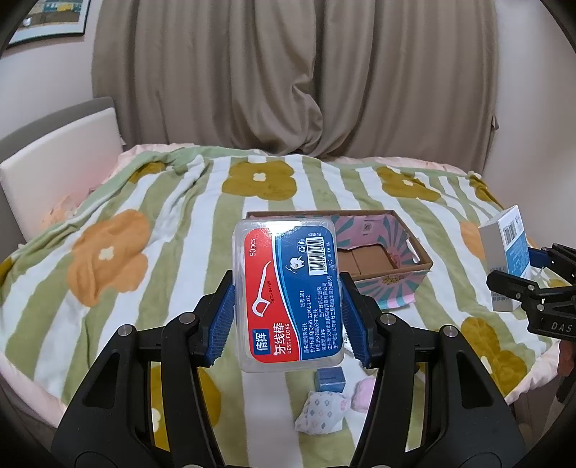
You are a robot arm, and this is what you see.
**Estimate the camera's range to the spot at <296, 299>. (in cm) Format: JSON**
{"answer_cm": 9.9}

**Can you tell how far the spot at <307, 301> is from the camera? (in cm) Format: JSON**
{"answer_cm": 9.9}

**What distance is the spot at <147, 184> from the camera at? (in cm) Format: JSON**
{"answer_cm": 60.2}

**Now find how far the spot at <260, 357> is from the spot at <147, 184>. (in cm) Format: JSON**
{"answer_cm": 70.1}

